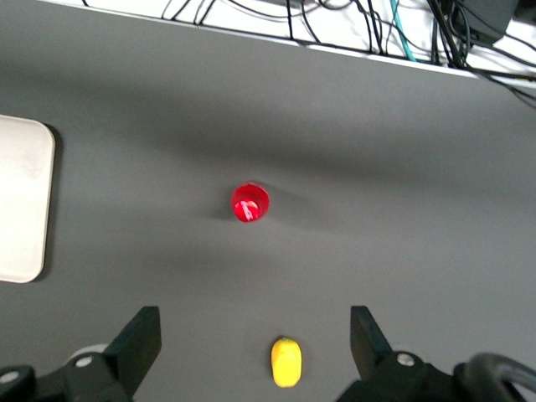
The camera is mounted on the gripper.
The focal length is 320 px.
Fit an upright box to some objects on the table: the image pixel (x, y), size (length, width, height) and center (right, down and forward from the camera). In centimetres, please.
- red cup: [249, 203]; [4.4, 3.8, 18.0]; [-2.1, -0.5, 44.0] cm
- yellow toy lemon: [286, 352]; [7.2, 4.5, 4.0]; [3.1, 26.8, 53.8] cm

